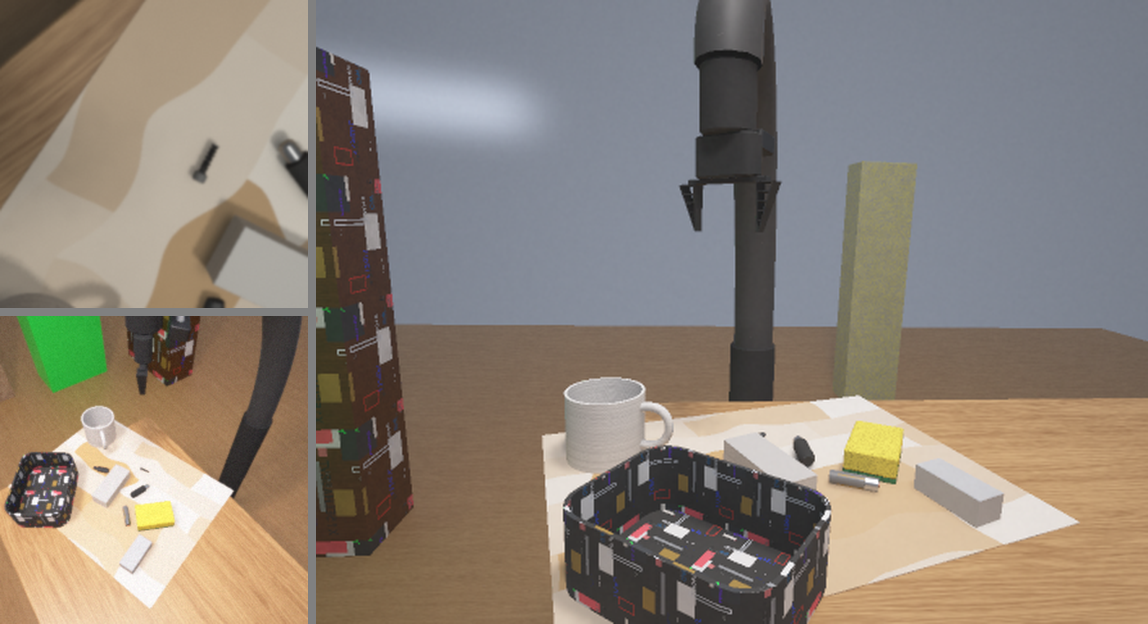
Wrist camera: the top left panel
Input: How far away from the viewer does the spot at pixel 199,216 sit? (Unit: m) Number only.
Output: 0.361
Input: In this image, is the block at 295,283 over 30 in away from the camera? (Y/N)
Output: N.
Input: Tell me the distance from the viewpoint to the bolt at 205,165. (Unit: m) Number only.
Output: 0.349
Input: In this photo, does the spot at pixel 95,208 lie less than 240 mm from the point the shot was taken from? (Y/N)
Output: N.
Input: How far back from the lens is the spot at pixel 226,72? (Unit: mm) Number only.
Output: 348
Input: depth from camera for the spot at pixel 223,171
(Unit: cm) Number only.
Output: 35.7
